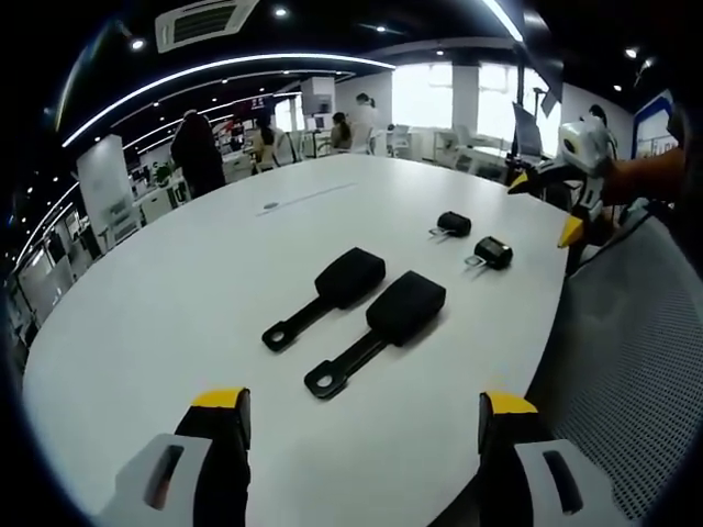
Can you tell how far the surface at <376, 374> is from the camera (centimetres)? Tell me briefly.
Answer:
Maybe 19.3 centimetres.
Let me know the depth of the surface at <410, 292>. (in centimetres) Tell me briefly.
Answer:
Looks like 22.5 centimetres.
Depth reading at the surface at <369, 320> (centimetres)? Answer in a sentence.
Answer:
I'd say 21.8 centimetres.
What depth does the camera see the surface at <222, 325> at (centimetres)? Tell me briefly.
Answer:
Depth: 23.7 centimetres.
I'd like to know how much farther the surface at <264, 100> is than the surface at <435, 235> from where the camera is. (in centimetres) Answer in a sentence.
Answer:
That's about 349.8 centimetres.
If I drew a straight line from the surface at <222, 325> to the surface at <264, 100>, how long would it be (centimetres)? Tell me briefly.
Answer:
~598.9 centimetres
What's the range from the camera to the surface at <410, 137> (centimetres)? Tell me briefly.
Answer:
Depth: 345.0 centimetres.
Calculate the distance from the surface at <410, 137> to the surface at <376, 374>. (in centimetres) Tell me briefly.
Answer:
Looks like 422.8 centimetres.
